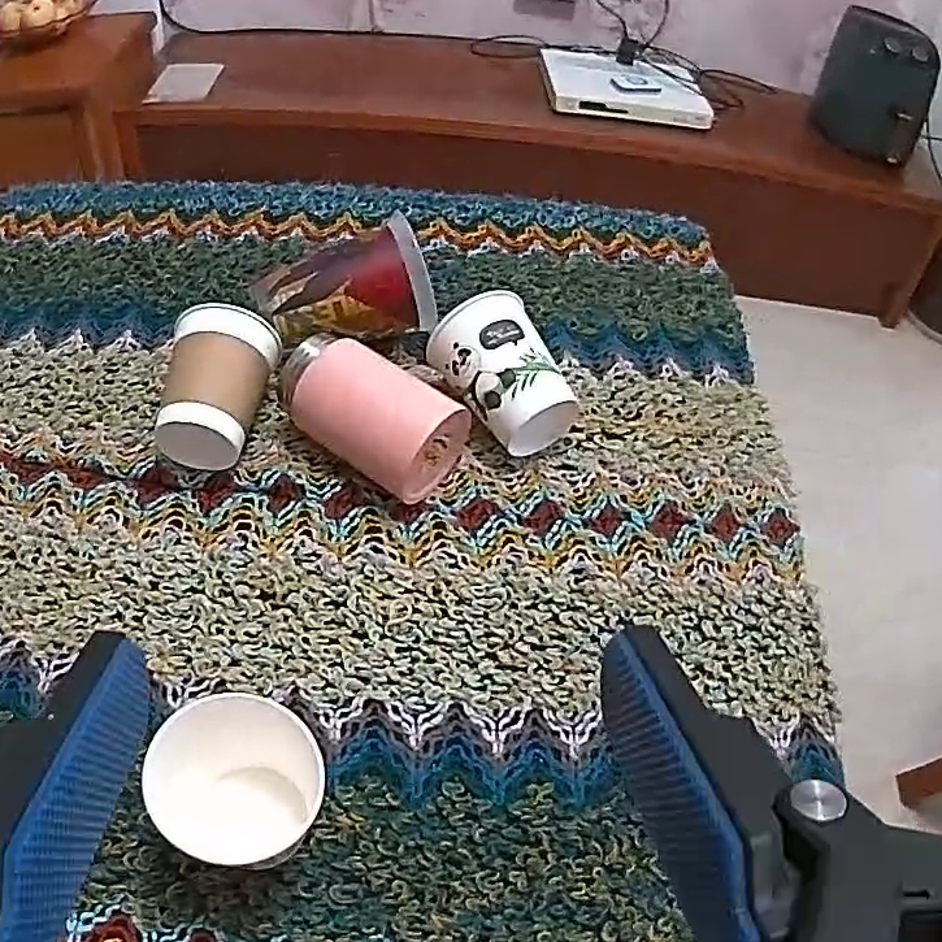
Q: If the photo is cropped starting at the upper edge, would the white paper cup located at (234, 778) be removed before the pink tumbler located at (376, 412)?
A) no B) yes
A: A
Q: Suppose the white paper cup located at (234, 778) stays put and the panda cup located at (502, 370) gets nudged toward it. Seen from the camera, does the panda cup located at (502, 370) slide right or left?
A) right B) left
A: B
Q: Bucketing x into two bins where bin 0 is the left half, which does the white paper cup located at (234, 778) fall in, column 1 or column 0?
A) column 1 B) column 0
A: B
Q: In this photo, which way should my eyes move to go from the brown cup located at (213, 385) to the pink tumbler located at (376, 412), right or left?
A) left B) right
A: B
